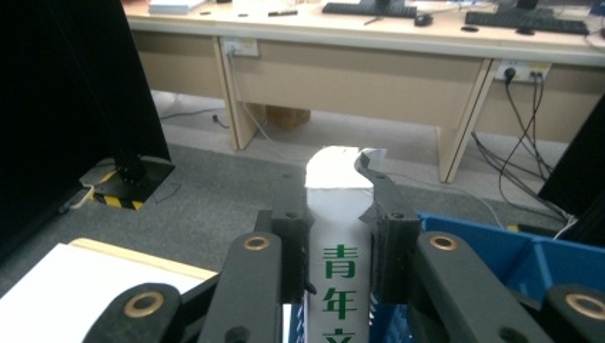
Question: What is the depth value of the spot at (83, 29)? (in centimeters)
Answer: 116.7 centimeters

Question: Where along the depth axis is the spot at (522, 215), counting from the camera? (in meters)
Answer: 1.463 meters

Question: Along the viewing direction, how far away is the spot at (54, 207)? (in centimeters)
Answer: 140.5 centimeters

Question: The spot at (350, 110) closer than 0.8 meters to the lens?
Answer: nope

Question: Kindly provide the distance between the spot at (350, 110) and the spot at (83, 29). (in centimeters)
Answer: 114.6 centimeters

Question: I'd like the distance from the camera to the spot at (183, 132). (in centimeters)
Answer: 201.6 centimeters

